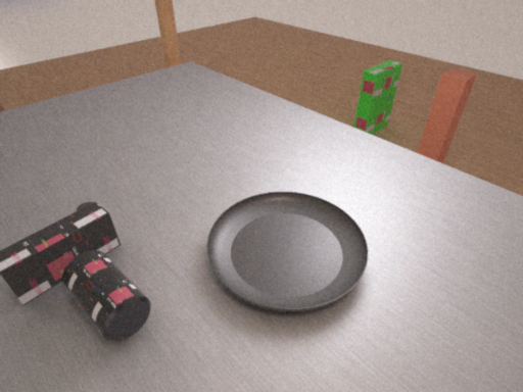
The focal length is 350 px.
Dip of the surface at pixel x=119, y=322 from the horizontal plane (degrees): 90
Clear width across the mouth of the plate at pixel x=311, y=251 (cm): 25
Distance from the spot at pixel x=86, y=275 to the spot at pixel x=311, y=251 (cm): 33
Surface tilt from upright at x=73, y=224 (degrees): 90
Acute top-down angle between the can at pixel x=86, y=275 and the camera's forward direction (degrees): 47
